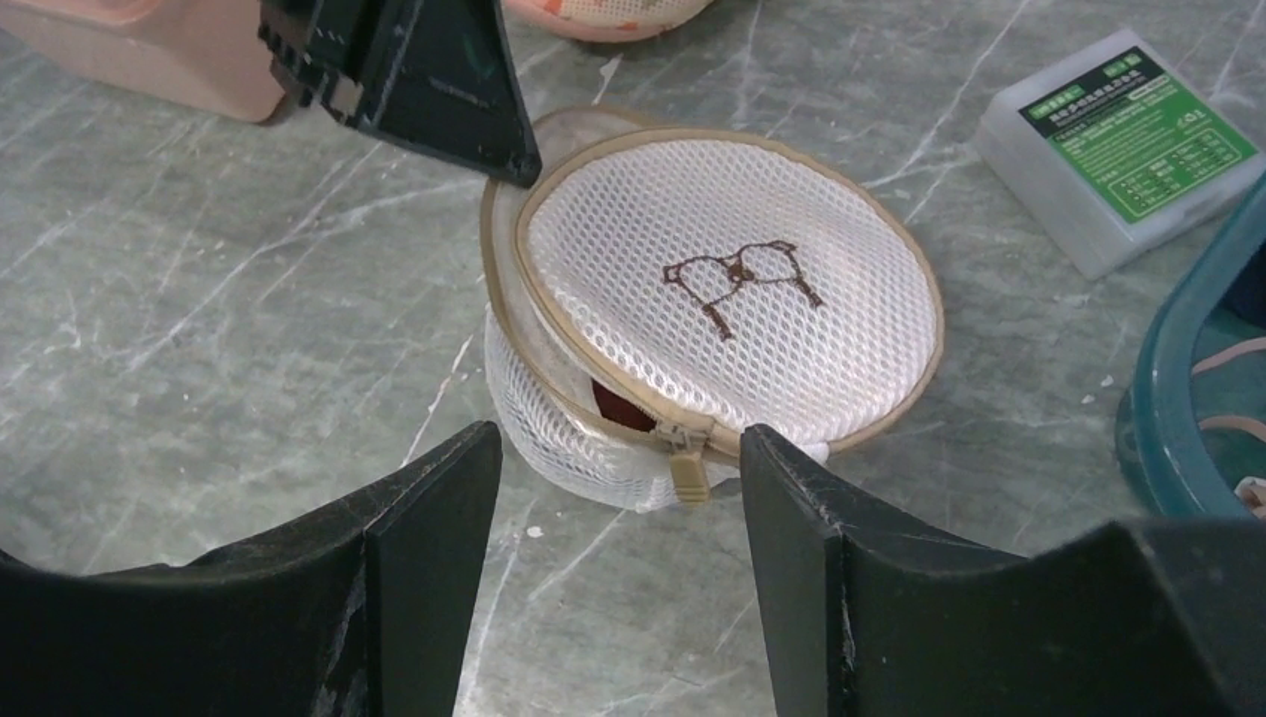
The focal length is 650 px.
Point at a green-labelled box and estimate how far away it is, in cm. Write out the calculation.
Location: (1112, 142)
Endpoints: (1046, 68), (1186, 229)
Apparent size = √((1186 - 1046)² + (229 - 68)²) = 213 px
True size ≈ 10.6 cm
Distance = focal length × true size / apparent size = 650 × 10.6 / 213 = 32.3 cm
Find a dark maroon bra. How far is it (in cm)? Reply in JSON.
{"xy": [614, 401], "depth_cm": 21.2}
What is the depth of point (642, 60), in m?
0.42
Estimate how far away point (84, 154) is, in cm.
45.8
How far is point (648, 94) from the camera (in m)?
0.41
